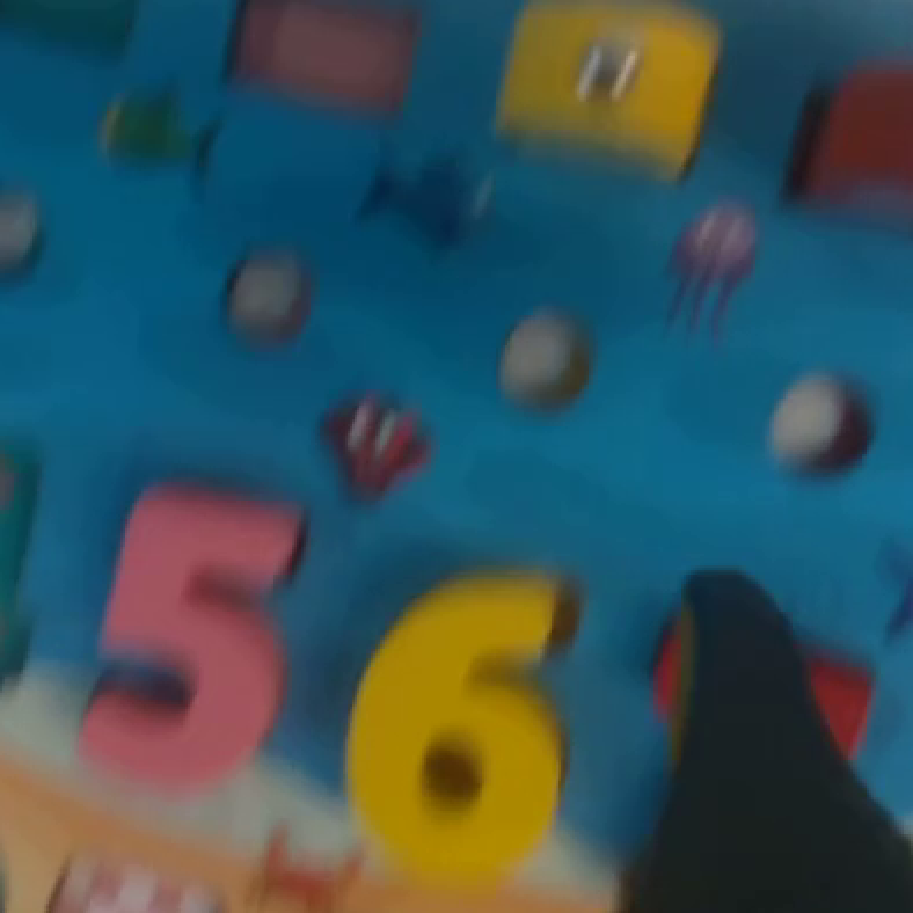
[request] If you measured the yellow block at (455,754) with a tape, what would you get along its longest side? A rough figure will do.
[reply] 4 cm
[request] Please work out how wide the yellow block at (455,754) is. A rough figure will do.
[reply] 3 cm
